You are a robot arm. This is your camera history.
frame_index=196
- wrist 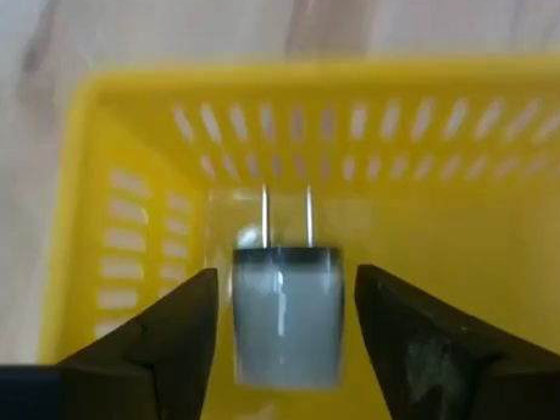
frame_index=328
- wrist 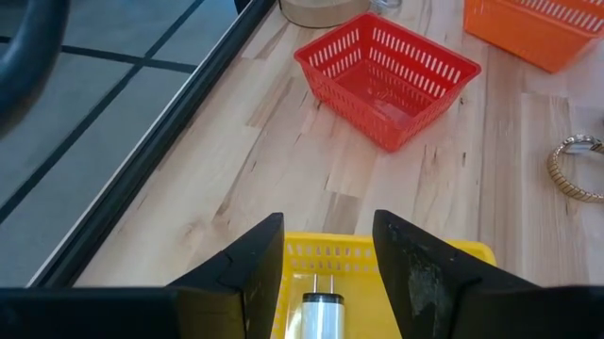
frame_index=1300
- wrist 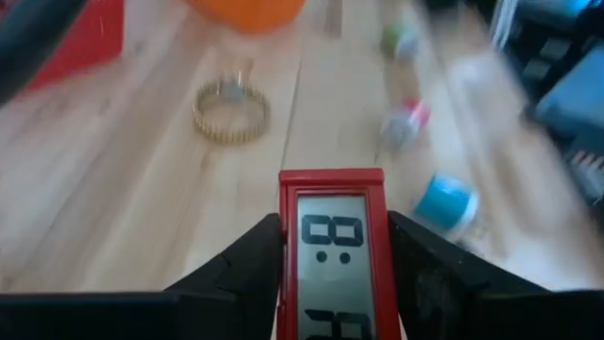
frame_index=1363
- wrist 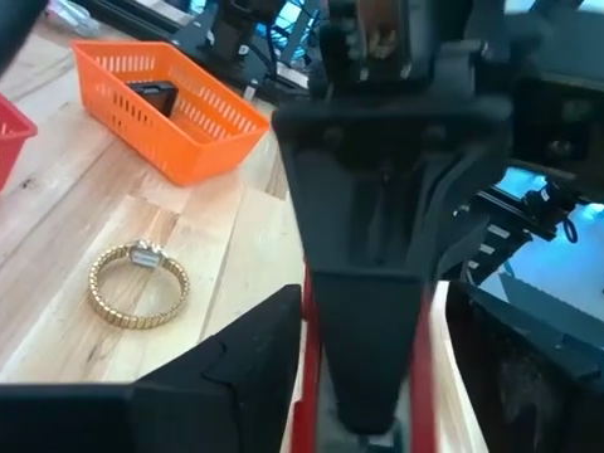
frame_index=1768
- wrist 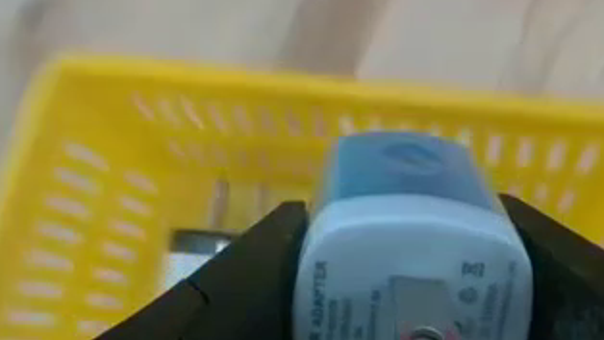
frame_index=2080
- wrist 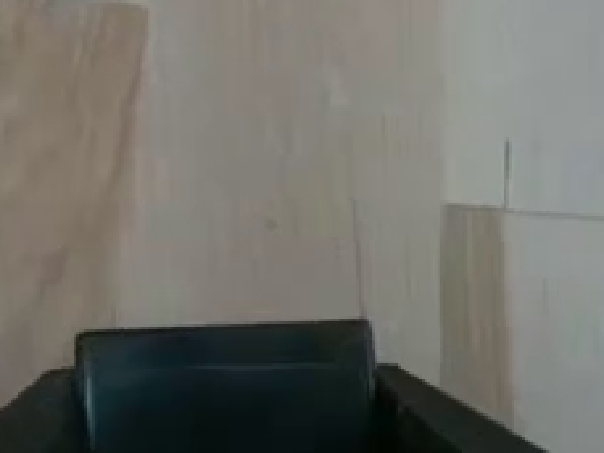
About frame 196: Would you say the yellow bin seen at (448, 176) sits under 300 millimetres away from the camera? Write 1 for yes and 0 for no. 1
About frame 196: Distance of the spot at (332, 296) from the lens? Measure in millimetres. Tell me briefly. Depth: 98 millimetres.
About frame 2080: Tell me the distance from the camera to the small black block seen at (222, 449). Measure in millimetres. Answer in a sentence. It's roughly 89 millimetres from the lens.
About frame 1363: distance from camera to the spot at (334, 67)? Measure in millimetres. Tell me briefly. Roughly 100 millimetres from the viewpoint.
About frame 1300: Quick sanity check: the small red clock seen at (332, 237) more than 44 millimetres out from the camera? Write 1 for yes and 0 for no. 1
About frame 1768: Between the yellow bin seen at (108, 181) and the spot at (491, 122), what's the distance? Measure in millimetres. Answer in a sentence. I'd say 106 millimetres.
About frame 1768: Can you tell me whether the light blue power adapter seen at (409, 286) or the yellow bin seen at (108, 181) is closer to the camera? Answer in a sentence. The nearer one is the light blue power adapter.
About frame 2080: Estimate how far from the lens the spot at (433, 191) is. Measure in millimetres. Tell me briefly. Approximately 119 millimetres.
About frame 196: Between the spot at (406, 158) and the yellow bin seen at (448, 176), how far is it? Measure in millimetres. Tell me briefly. Just about 17 millimetres.
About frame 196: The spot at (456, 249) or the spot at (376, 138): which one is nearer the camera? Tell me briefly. The spot at (376, 138), by the look of it.
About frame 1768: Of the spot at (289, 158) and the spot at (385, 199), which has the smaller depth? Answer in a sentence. The spot at (385, 199) sits closer.
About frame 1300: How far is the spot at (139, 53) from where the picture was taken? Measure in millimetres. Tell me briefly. Maybe 284 millimetres.
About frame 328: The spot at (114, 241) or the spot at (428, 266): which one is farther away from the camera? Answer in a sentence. The spot at (114, 241) is further.
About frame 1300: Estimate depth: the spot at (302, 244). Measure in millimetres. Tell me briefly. Roughly 92 millimetres.
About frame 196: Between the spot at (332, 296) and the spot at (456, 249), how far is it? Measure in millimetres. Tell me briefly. Best guess: 51 millimetres.
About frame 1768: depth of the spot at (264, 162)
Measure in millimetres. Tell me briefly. Maybe 179 millimetres.
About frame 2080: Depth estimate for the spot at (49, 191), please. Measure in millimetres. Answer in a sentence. I'd estimate 108 millimetres.
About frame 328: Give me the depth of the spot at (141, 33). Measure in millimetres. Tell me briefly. 2266 millimetres or so.
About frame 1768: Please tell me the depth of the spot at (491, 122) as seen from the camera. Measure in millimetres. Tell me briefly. Close to 134 millimetres.
